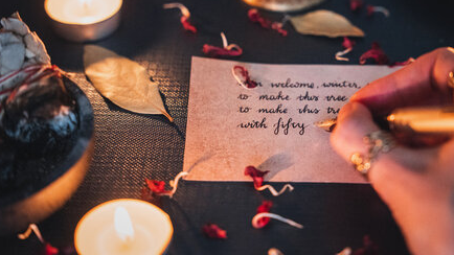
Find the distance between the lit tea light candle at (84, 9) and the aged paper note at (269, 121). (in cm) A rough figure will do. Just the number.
12
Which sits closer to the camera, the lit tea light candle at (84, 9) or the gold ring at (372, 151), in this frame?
gold ring
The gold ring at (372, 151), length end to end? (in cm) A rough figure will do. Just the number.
2
